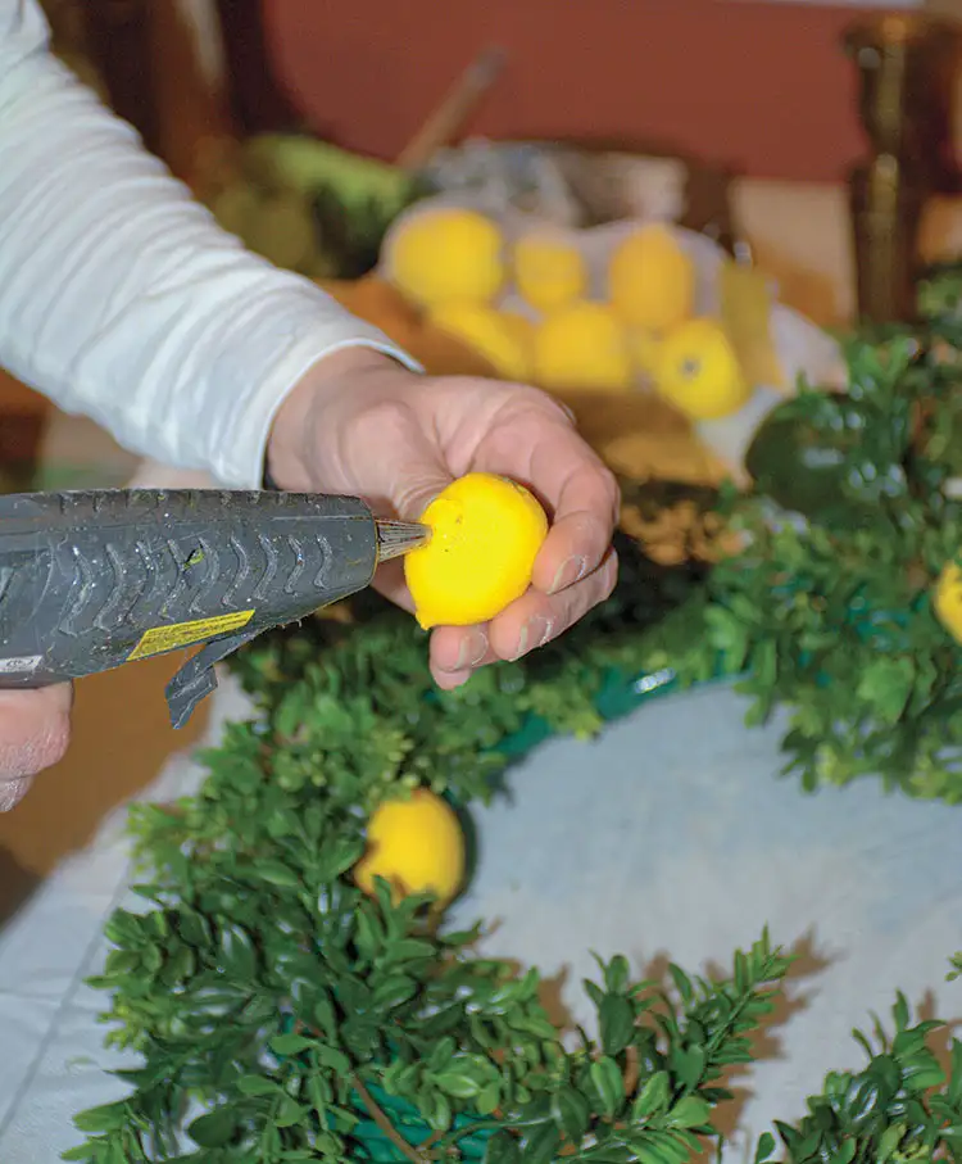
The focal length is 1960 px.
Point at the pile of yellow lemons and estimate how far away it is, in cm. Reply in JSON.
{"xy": [571, 309], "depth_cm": 101.4}
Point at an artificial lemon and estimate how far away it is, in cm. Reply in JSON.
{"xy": [475, 551], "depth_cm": 61.8}
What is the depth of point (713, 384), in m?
0.966
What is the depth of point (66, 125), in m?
0.722
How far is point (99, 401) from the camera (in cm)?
73.2
